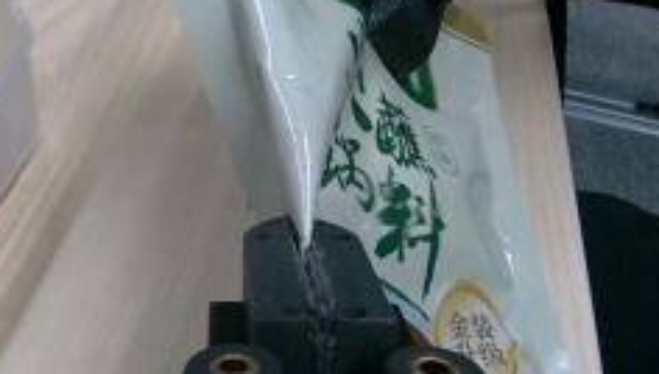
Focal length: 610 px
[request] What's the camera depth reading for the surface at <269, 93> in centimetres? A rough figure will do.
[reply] 11cm or so.
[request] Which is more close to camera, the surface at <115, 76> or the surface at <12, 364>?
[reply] The surface at <12, 364>.
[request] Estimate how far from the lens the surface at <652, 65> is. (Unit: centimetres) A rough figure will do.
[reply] Somewhere near 140cm.
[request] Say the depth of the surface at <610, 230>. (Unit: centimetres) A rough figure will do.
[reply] I'd say 34cm.
